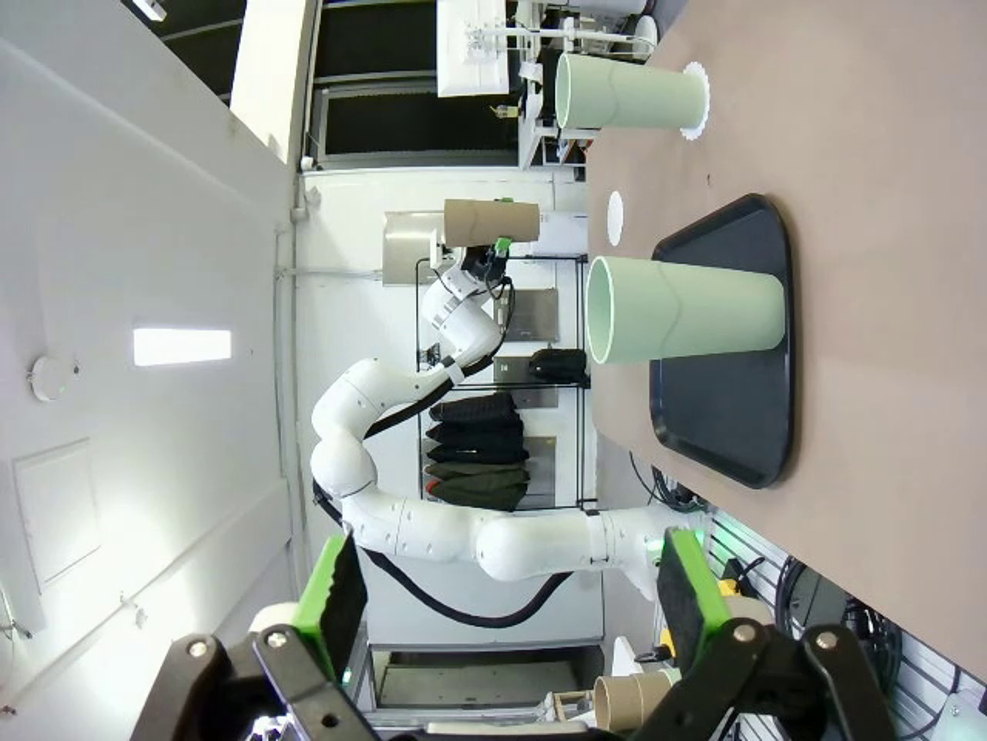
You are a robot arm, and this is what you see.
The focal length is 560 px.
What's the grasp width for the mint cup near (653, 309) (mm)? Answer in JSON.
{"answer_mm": 72}

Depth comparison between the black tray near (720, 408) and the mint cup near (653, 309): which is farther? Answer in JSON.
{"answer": "black tray"}

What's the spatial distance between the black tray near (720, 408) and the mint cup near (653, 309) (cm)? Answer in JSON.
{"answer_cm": 20.9}

